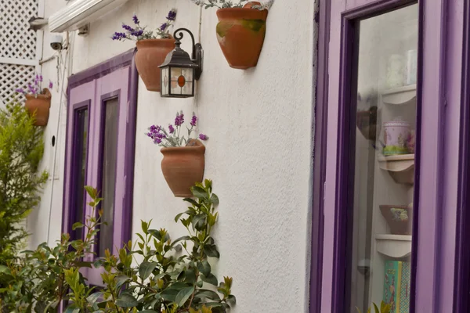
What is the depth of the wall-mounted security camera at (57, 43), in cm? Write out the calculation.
Edges: (56, 34), (56, 50)
Physical size: about 13.3 cm
Size in pixels = 50 - 34 = 16 px
Focal length: about 860 px
Depth = focal length * physical size / size in pixels = 860 * 13.3 / 16 = 714.9 cm
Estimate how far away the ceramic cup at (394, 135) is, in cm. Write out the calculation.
Edges: (396, 120), (396, 154)
Physical size: about 11.9 cm
Size in pixels = 154 - 120 = 34 px
Depth = focal length * physical size / size in pixels = 860 * 11.9 / 34 = 301.0 cm
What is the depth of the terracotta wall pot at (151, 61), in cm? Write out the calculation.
Edges: (154, 38), (154, 91)
Physical size: about 29.8 cm
Size in pixels = 91 - 38 = 53 px
Depth = focal length * physical size / size in pixels = 860 * 29.8 / 53 = 483.5 cm
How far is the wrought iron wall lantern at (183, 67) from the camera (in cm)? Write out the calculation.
Edges: (182, 28), (179, 97)
Physical size: about 35.8 cm
Size in pixels = sqrt((182 - 179)^2 + (97 - 28)^2) = 69 px
Depth = focal length * physical size / size in pixels = 860 * 35.8 / 69 = 446.2 cm
